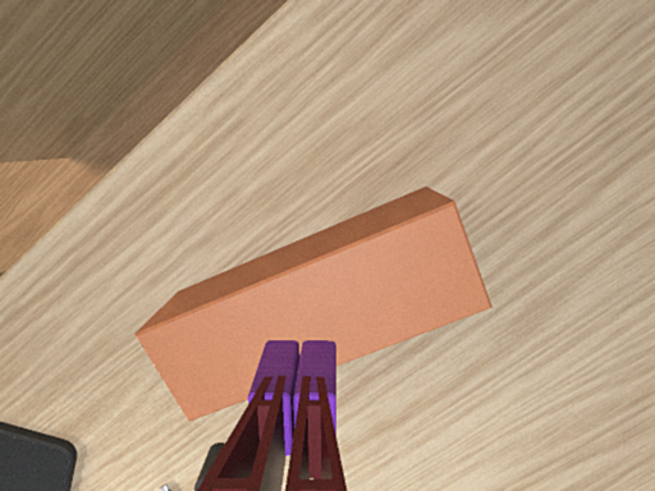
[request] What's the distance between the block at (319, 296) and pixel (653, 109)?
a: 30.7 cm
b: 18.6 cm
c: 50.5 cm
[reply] b
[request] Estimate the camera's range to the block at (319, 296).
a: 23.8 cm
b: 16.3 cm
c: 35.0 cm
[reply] b
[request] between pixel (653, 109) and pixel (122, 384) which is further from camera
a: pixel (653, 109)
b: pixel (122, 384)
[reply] b
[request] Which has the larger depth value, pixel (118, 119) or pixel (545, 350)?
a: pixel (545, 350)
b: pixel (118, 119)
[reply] b
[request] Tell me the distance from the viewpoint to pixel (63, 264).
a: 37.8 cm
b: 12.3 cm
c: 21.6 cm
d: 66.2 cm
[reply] c
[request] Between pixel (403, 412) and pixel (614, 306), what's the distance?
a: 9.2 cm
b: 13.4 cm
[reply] b
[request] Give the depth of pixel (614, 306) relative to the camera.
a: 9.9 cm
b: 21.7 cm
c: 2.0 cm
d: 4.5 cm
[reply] b
